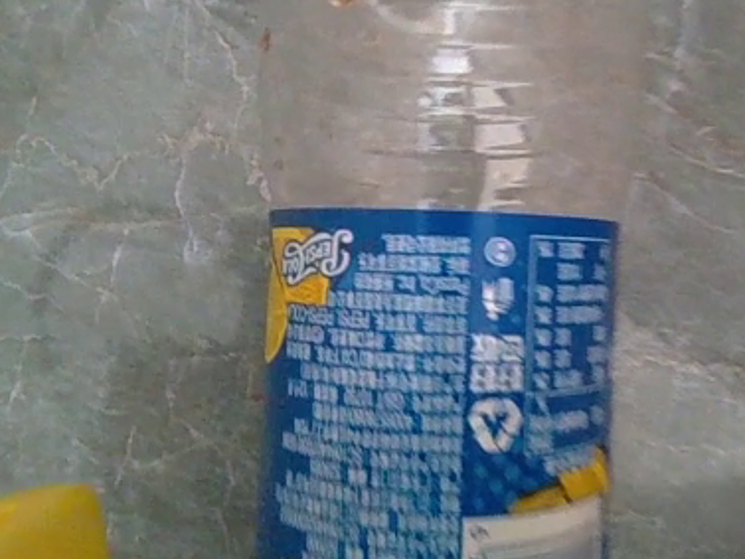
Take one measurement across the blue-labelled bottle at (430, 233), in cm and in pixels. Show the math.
Actual span ~ 5.2 cm
Edges: (271, 228), (616, 239)
Span in the image = sqrt((616 - 271)**2 + (239 - 228)**2) = 345 px
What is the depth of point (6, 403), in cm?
14.6
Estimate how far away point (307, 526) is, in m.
0.106
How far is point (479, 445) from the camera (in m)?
0.102
